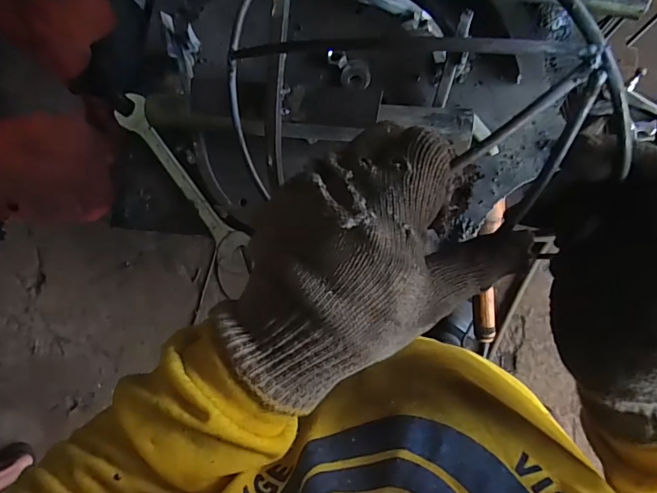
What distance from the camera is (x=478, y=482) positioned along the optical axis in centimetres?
22.6

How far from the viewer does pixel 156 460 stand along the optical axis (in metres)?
0.208

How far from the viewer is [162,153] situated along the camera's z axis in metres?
0.446

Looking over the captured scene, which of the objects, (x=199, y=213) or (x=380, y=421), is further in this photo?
(x=199, y=213)

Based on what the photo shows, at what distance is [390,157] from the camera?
0.611ft

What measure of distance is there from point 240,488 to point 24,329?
58.32 inches

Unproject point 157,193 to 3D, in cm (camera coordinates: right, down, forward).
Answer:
(-16.8, -5.2, 44.8)

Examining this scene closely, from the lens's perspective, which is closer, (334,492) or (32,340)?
(334,492)

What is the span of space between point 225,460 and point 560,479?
0.561 ft

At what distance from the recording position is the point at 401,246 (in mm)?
185

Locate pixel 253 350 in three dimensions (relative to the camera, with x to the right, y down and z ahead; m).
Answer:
(-0.034, 0.047, 0.207)

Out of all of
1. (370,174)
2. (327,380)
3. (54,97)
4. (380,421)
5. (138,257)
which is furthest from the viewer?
(138,257)

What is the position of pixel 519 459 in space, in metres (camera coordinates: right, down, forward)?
(0.101, 0.113, 0.242)

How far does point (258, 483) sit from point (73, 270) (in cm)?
135.7

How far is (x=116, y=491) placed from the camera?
212 millimetres

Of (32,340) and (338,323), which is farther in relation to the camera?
(32,340)

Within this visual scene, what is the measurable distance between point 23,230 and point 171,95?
1235mm

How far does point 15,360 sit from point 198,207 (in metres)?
1.335

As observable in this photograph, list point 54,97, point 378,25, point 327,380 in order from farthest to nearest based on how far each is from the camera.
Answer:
point 54,97 → point 378,25 → point 327,380

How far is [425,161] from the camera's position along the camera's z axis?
0.181 meters

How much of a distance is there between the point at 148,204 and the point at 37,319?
47.49 inches

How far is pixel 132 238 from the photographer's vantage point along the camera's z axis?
1.346 metres

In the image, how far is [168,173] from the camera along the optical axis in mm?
445
